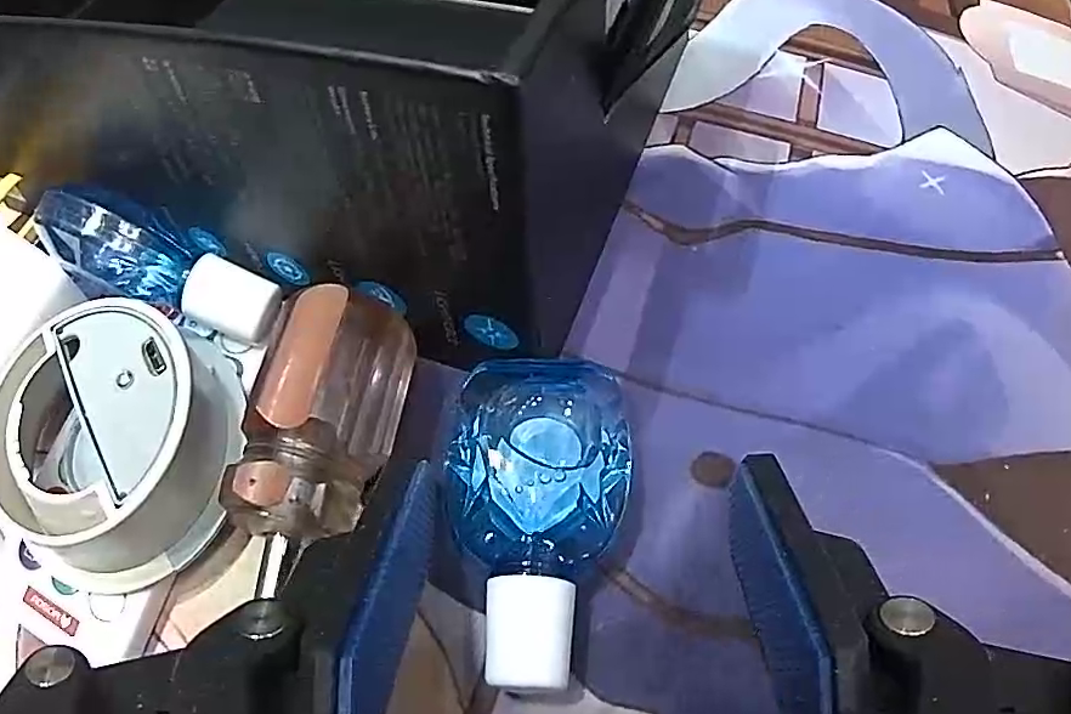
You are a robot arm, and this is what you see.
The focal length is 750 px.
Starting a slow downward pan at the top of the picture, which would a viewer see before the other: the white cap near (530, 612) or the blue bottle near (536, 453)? the blue bottle
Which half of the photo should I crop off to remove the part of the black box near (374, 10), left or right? left
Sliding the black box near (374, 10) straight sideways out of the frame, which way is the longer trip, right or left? right
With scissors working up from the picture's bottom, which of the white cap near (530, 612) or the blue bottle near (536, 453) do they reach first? the white cap
